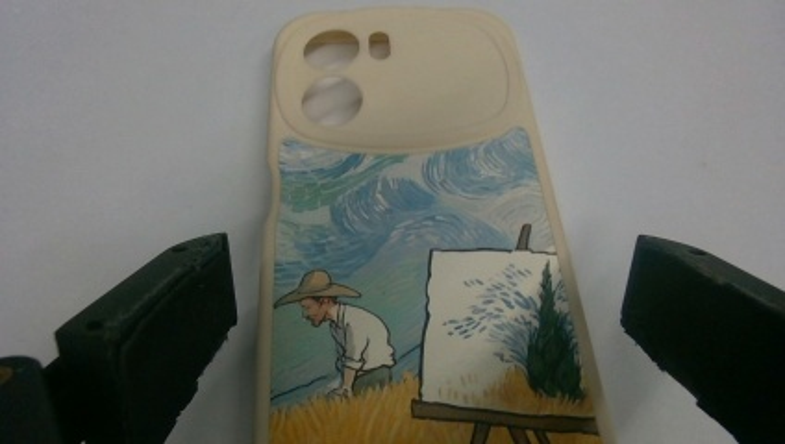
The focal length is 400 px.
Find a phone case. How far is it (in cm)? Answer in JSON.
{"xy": [426, 348], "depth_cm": 10.0}
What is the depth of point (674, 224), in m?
0.126
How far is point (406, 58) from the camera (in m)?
0.137
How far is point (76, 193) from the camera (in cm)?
12.5
